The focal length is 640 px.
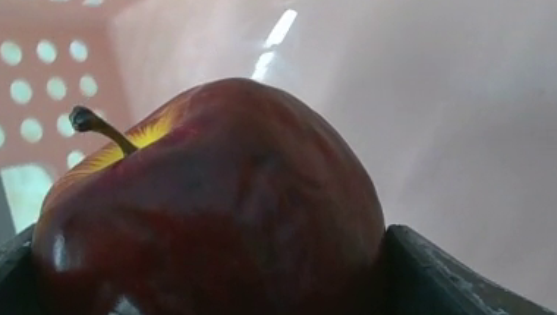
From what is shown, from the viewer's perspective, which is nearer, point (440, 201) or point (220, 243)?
point (220, 243)

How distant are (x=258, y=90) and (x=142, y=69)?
0.152 m

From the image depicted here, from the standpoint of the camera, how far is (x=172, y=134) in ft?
0.379

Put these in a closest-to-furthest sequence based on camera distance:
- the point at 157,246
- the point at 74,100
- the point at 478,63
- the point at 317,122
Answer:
the point at 157,246 → the point at 317,122 → the point at 478,63 → the point at 74,100

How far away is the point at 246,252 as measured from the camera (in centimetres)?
10.4

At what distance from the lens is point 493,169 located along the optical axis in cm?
19.9

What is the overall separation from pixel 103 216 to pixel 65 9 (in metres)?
0.162

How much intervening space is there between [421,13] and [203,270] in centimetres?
13.3

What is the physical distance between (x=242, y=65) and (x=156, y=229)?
0.145 meters

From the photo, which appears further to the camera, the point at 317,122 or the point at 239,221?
the point at 317,122

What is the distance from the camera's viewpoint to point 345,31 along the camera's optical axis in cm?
21.8

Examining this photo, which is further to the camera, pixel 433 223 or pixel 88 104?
pixel 88 104

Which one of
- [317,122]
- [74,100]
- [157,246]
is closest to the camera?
[157,246]

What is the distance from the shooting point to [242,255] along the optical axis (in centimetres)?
10.4

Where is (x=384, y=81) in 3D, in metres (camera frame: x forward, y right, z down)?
(0.213, 0.035, -0.025)

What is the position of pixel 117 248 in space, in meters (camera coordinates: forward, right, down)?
(0.103, -0.026, 0.015)

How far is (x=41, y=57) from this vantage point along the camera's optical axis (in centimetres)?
23.8

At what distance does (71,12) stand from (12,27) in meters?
0.026

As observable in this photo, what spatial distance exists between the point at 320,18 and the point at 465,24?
0.050m

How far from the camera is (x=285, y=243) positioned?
0.349ft

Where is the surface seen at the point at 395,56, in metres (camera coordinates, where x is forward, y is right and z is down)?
(0.210, 0.038, -0.033)

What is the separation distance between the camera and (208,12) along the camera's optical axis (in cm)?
24.5

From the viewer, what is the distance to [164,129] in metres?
0.120
